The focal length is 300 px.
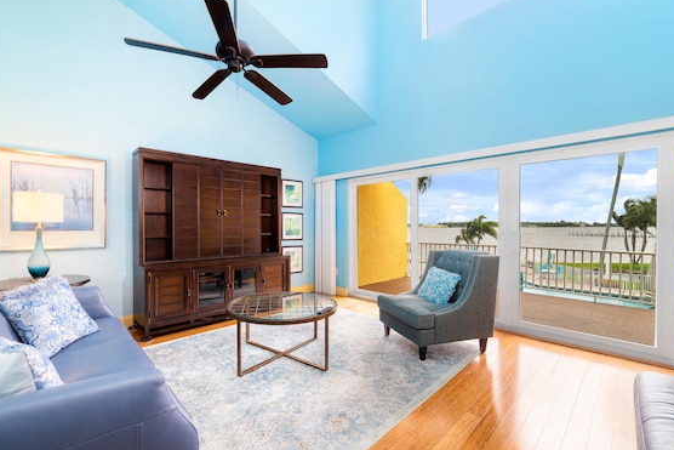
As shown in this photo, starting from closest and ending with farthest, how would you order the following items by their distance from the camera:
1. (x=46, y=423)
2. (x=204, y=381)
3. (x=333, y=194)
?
(x=46, y=423) → (x=204, y=381) → (x=333, y=194)

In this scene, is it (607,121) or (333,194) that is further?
(333,194)

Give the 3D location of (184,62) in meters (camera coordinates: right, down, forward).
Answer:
(-1.94, -2.06, 3.76)

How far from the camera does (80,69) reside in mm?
3039

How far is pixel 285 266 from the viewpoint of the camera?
435cm

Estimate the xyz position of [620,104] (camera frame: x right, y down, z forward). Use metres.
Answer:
(2.50, -1.07, 2.84)

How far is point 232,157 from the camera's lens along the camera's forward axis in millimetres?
4301

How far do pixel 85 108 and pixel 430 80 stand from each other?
4.03 m

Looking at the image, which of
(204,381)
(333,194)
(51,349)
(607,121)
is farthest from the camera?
(333,194)

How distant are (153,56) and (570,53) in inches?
176

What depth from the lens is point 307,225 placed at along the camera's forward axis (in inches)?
209

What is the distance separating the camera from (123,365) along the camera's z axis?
1546 millimetres

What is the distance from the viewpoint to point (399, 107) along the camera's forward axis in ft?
14.2

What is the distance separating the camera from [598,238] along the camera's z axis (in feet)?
10.4

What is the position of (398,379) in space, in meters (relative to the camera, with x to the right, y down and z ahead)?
(0.46, 1.16, 2.34)

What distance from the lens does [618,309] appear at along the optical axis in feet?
11.3

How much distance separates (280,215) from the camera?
4.45m

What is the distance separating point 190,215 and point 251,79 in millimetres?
1872

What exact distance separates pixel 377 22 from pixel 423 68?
3.87 feet

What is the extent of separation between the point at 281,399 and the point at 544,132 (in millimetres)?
3450

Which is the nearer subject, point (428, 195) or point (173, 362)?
point (173, 362)

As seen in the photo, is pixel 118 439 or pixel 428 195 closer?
pixel 118 439

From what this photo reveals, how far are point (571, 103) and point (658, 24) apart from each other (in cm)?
75
